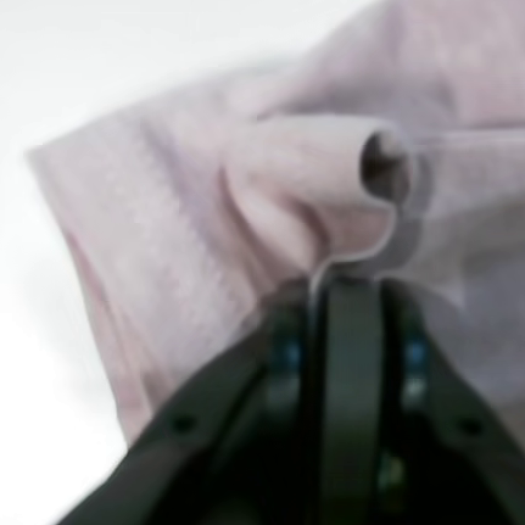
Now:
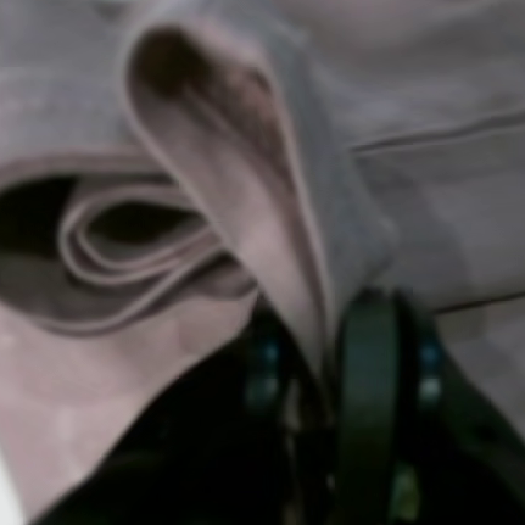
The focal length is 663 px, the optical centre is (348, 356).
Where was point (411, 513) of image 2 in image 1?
on the gripper
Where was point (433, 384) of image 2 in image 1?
on the gripper
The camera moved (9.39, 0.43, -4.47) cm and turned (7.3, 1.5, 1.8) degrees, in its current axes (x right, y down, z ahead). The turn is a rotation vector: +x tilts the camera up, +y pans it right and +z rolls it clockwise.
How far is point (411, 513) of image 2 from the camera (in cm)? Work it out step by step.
Same point in image 1: it moves with the camera, so can't triangulate
Depth ≈ 9.7 cm
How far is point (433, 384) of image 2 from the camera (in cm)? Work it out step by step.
Same point in image 1: it moves with the camera, so can't triangulate
Depth ≈ 9.4 cm
